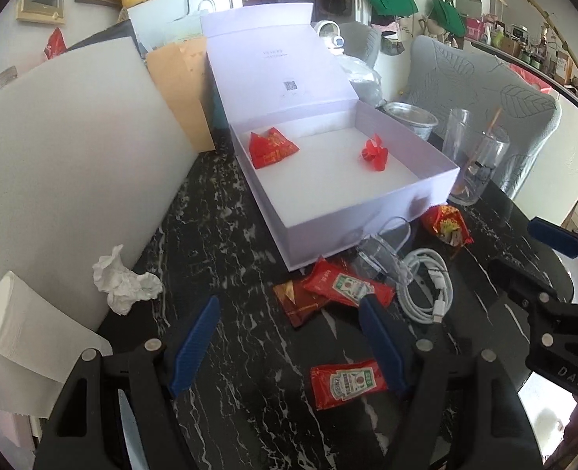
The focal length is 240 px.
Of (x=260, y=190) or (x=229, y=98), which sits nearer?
(x=260, y=190)

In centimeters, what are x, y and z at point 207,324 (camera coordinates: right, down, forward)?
(-3.5, 3.9, 9.6)

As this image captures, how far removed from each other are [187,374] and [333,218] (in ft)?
0.514

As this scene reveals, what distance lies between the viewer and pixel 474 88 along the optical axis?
1.201 ft

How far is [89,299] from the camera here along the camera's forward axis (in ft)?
0.563

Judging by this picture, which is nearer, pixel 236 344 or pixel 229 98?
pixel 236 344

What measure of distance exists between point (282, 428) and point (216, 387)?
0.202ft

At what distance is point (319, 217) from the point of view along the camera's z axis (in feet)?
0.612

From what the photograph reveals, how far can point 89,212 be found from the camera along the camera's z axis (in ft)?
0.569

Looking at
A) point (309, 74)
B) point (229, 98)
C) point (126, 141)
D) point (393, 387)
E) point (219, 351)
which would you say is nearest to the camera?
point (393, 387)

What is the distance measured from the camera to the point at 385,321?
0.087 metres

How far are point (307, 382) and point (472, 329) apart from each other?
16.0 cm

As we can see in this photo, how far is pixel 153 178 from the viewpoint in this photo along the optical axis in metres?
0.268

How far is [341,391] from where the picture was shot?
14.6 cm

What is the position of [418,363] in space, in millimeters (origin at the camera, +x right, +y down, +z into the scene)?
(43, 43, 63)

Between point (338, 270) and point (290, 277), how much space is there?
0.046 m

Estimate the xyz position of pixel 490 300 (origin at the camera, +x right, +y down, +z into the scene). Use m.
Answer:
(0.210, 0.069, 0.178)

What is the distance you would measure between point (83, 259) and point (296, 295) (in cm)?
20.6

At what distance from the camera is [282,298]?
203 mm

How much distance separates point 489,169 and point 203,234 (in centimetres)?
34.7

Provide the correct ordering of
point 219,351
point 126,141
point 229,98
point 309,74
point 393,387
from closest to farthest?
point 393,387 < point 219,351 < point 126,141 < point 229,98 < point 309,74

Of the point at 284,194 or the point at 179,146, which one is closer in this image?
the point at 284,194

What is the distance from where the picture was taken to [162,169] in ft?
0.938
